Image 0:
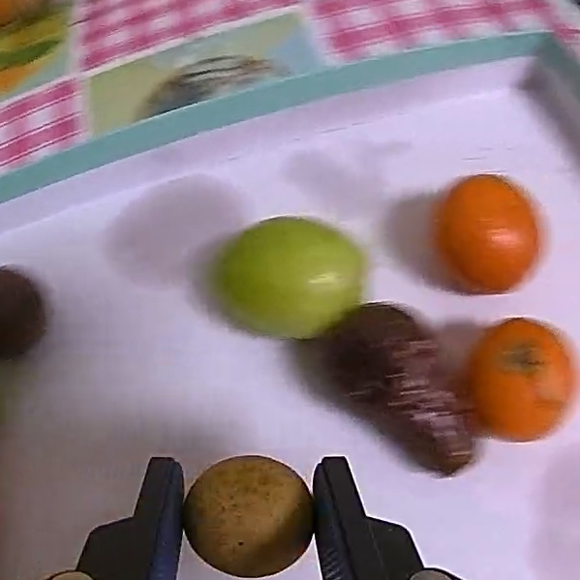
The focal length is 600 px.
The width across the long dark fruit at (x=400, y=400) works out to 1 inch.
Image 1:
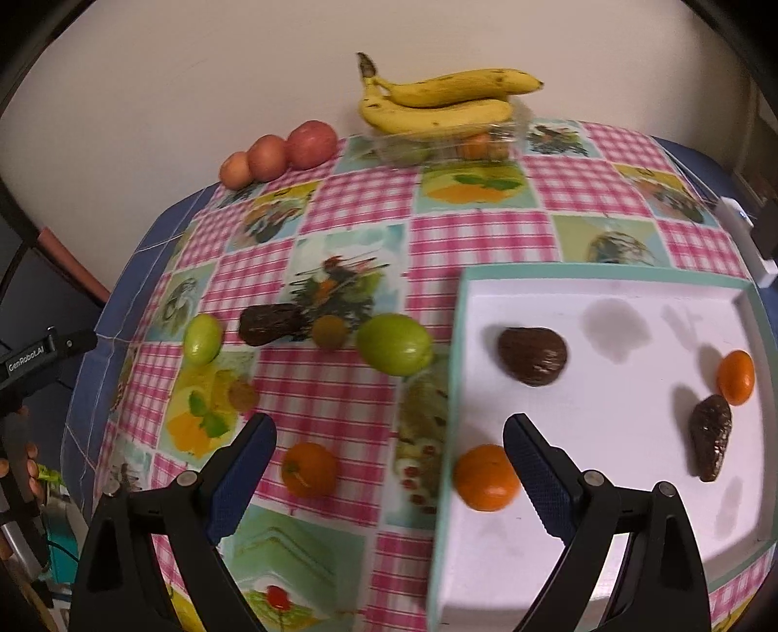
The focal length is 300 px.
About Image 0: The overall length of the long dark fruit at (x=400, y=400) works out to 2 inches.
